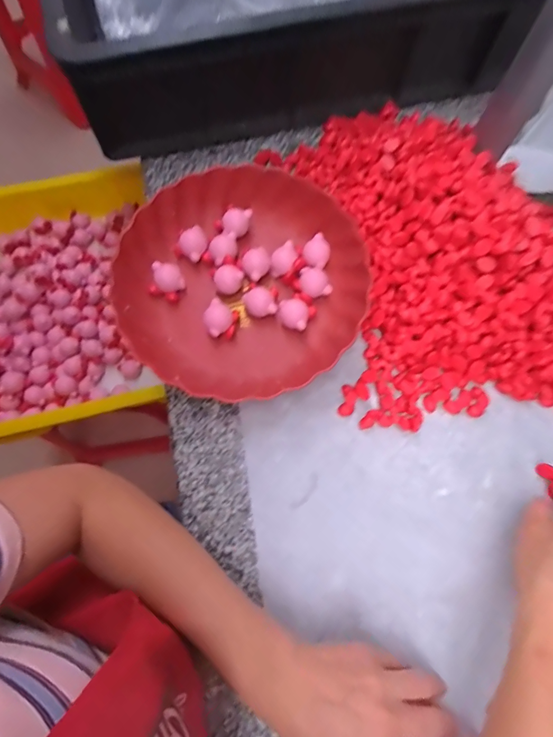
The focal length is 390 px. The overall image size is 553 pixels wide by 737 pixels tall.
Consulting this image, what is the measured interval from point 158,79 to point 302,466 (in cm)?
40.9

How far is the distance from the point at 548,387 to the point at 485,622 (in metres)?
0.224

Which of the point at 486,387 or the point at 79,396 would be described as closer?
the point at 486,387

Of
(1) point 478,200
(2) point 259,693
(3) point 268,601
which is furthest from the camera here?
(1) point 478,200

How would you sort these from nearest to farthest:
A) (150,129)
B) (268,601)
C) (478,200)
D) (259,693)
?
1. (259,693)
2. (268,601)
3. (478,200)
4. (150,129)

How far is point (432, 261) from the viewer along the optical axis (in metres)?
0.380

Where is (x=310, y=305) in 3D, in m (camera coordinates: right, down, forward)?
(0.035, -0.065, 0.405)

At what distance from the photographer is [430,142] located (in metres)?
0.426

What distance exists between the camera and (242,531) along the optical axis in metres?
0.353

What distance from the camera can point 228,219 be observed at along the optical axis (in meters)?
0.420

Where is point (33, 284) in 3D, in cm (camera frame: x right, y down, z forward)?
(-40.7, -14.1, 65.1)

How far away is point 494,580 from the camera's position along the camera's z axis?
13.40 inches

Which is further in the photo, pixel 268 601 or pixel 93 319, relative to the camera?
pixel 93 319

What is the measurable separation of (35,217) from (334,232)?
58.5 centimetres

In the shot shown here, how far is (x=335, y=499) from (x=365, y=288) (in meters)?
0.201

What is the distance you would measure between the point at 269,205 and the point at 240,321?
13.5cm

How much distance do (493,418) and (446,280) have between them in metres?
0.146

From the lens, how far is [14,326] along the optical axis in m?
0.646

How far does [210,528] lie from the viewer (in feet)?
1.158

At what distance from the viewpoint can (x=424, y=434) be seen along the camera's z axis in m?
0.381

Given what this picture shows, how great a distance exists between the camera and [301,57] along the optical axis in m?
0.430

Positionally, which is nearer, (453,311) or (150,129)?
(453,311)

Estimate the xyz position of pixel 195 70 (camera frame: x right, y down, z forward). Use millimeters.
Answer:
(-83, -306, 399)
